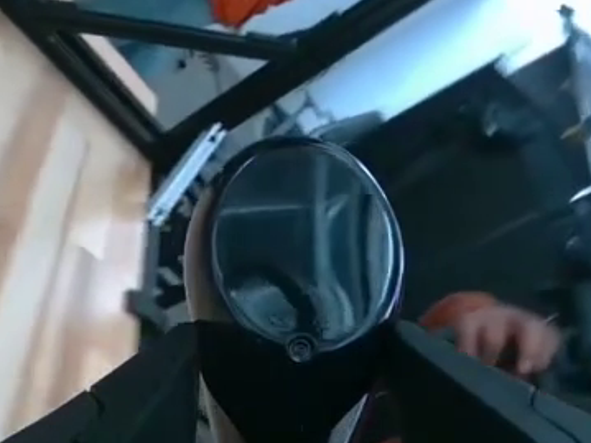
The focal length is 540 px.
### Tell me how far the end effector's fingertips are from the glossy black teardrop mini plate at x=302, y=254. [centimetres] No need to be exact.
2

